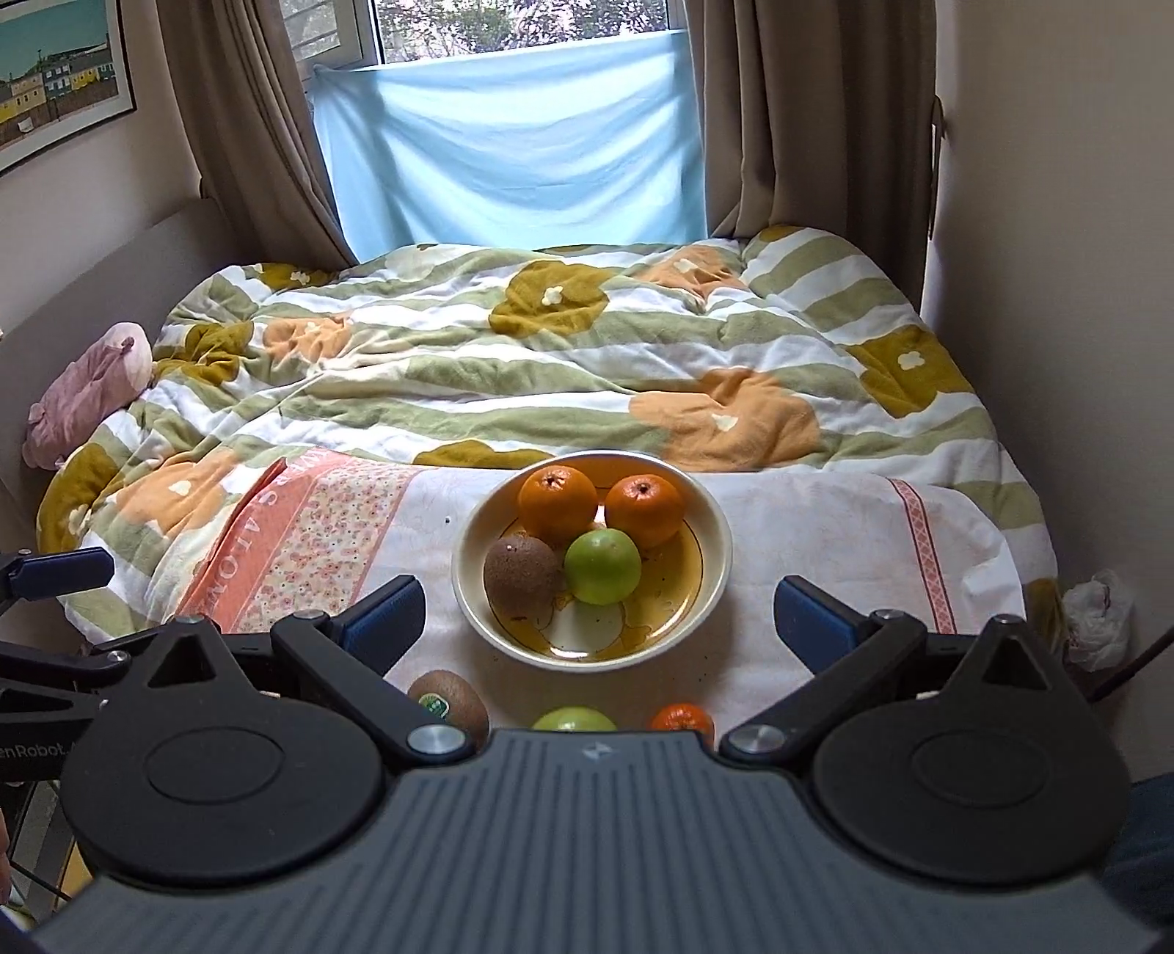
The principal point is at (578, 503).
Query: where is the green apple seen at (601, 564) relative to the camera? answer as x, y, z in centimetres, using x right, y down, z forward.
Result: [0.5, 7.4, 35.5]
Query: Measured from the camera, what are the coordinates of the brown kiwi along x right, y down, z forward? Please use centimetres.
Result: [-9.5, 14.7, 30.3]
